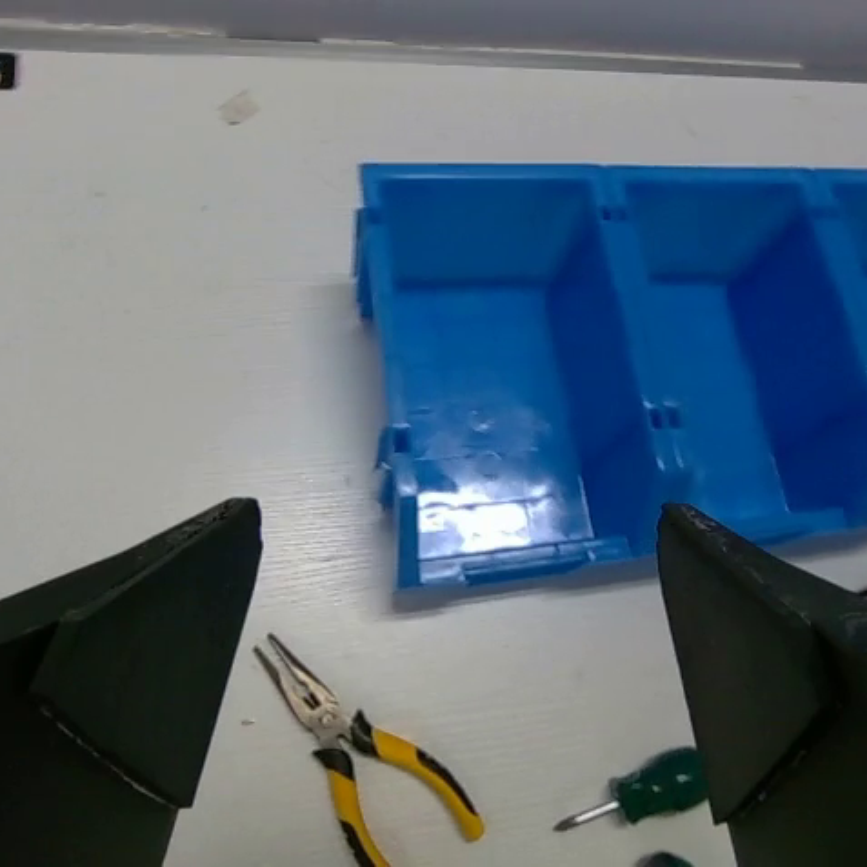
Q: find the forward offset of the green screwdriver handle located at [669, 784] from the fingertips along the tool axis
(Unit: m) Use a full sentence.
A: Counting only the direction the gripper points, the green screwdriver handle located at [669, 784] is ahead of the jaw tips by 0.024 meters.
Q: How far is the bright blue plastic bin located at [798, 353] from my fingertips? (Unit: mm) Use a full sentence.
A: The distance from the fingertips to the bright blue plastic bin located at [798, 353] is 418 millimeters.
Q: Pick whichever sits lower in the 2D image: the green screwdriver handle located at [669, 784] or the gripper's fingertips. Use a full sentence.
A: The green screwdriver handle located at [669, 784] is lower in the 2D image.
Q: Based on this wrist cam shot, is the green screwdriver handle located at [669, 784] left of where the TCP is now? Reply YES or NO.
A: NO
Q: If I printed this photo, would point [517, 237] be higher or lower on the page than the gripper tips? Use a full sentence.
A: Point [517, 237] is higher in the photo.
